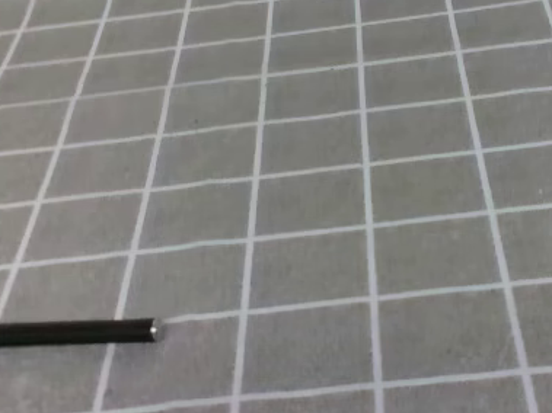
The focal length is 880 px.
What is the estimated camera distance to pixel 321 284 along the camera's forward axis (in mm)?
306

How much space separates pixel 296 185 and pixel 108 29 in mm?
174

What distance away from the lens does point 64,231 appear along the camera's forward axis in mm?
346

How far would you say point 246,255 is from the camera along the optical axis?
1.059 ft

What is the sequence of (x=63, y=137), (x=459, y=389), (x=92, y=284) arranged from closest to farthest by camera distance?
(x=459, y=389) < (x=92, y=284) < (x=63, y=137)

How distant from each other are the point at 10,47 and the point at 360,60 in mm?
188

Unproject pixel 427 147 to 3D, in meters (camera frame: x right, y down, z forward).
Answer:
(0.061, -0.024, 0.354)

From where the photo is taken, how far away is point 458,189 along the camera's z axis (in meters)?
0.332

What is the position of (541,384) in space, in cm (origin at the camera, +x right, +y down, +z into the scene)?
(7.9, 5.3, 26.0)

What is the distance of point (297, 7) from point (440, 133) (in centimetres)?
13.1

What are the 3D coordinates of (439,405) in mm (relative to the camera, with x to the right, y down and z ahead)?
(49, 59, 261)

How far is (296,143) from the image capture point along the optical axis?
37.1 cm

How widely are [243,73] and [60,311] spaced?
154mm

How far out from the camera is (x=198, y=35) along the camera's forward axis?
0.448 meters

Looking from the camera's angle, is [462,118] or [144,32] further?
[144,32]

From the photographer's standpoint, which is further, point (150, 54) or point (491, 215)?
point (150, 54)

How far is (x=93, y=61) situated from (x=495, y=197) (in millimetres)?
219

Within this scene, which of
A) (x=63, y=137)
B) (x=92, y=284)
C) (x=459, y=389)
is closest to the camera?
(x=459, y=389)

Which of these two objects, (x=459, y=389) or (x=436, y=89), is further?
(x=436, y=89)

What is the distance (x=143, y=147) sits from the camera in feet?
1.256

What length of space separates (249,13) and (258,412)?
0.247 m

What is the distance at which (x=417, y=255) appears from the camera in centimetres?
31.0

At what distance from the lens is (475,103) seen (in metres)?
0.370
